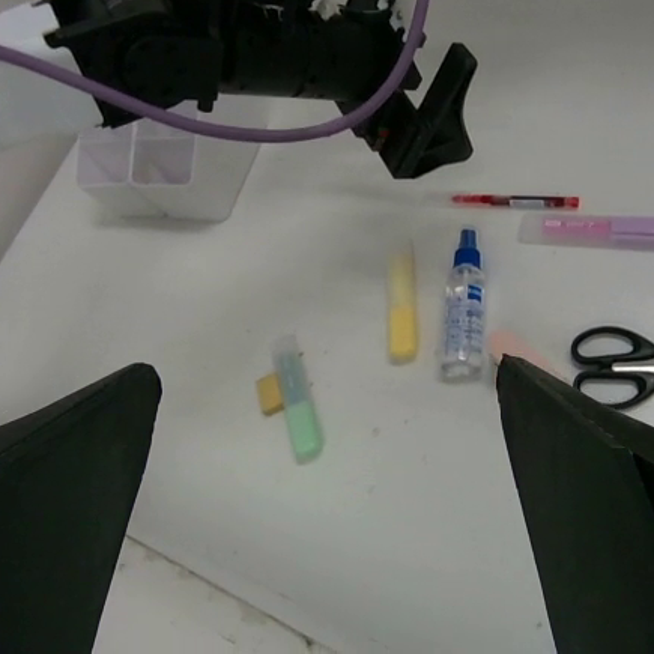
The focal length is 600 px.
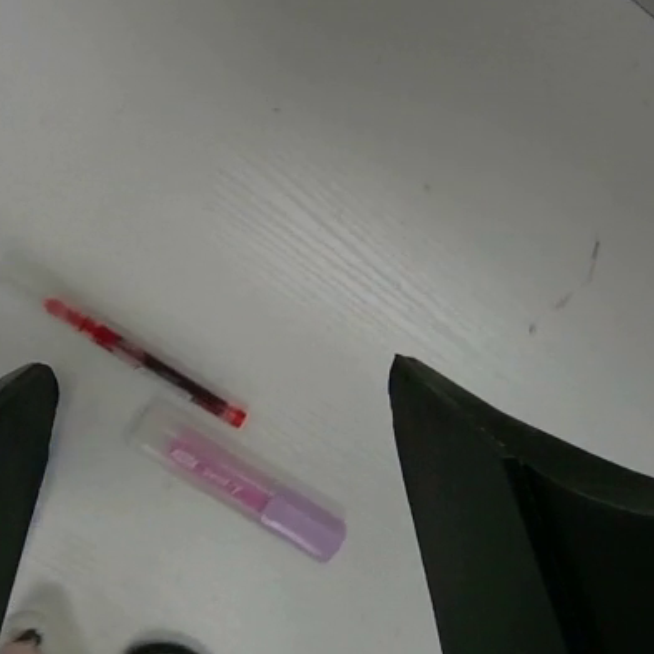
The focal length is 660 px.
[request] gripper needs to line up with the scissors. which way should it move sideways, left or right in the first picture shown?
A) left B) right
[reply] B) right
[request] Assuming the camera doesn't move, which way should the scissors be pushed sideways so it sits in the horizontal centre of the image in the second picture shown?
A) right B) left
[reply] A) right
